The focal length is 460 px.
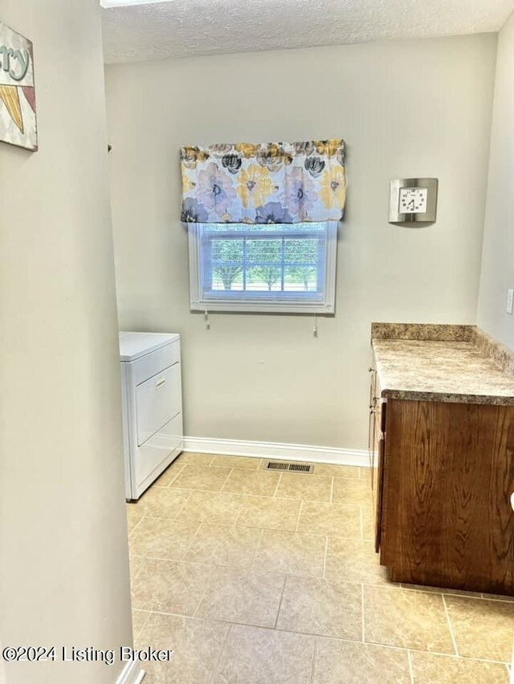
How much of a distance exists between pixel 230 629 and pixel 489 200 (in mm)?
2556

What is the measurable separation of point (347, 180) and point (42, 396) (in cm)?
239

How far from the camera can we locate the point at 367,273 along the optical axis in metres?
2.96

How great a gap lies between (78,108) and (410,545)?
2.00 meters

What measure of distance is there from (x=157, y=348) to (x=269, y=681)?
6.04ft

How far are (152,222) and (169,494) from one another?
180 centimetres

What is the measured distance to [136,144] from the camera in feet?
10.2

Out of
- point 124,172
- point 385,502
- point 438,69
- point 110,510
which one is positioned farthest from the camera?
point 124,172

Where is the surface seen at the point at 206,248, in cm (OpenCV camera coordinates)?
(-34, -64, 313)

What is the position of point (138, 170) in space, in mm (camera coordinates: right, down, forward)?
(-806, -1169, 3143)

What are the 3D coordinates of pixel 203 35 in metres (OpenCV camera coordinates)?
(-0.31, -1.76, 2.65)

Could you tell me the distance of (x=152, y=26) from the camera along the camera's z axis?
8.34 feet

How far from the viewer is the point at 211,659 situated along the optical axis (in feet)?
5.39

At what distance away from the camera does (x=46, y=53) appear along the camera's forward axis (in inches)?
40.6

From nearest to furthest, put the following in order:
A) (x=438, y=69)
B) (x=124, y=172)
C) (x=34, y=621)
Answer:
(x=34, y=621) < (x=438, y=69) < (x=124, y=172)

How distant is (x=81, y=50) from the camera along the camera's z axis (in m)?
1.15

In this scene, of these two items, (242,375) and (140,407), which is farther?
(242,375)

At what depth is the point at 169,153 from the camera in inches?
121

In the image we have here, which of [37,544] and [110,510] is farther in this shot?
[110,510]

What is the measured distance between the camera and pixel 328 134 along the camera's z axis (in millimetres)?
2869

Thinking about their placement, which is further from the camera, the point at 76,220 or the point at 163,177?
the point at 163,177

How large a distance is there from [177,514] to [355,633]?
1.17 m

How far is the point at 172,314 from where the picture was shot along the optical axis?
328 cm
